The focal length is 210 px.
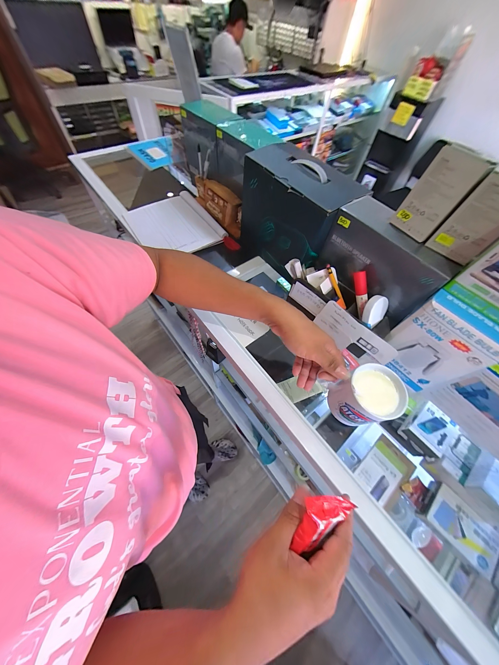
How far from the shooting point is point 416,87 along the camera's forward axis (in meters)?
1.617

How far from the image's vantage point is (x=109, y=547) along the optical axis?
185 mm

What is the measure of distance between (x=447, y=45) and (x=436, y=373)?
2.599 metres

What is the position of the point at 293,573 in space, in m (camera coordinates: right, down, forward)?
(0.042, 0.231, 0.207)

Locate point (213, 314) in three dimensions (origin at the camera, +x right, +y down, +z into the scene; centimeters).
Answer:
(-8.3, -4.2, 48.9)

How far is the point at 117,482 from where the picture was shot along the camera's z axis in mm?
206

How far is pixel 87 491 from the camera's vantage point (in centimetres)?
17.7

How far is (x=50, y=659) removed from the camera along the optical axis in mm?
149

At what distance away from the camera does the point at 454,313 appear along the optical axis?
0.296 meters

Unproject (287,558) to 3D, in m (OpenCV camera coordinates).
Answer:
(0.039, 0.227, 0.216)

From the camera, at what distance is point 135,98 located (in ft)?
3.757

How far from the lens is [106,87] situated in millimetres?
1444

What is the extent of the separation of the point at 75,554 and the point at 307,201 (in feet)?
1.696

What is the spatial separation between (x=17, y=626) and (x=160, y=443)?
0.146 metres

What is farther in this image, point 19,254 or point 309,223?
point 309,223

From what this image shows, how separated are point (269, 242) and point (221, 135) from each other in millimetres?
282

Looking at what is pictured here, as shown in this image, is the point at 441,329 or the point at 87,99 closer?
the point at 441,329

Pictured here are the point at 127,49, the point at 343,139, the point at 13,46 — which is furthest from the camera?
the point at 343,139

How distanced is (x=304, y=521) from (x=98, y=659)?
270 millimetres

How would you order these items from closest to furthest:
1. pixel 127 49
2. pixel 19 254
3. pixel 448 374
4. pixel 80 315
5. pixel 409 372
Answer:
pixel 19 254 < pixel 80 315 < pixel 448 374 < pixel 409 372 < pixel 127 49

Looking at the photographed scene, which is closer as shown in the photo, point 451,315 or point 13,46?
point 451,315

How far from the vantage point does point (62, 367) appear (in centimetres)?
17.7

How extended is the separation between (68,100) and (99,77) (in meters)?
0.263
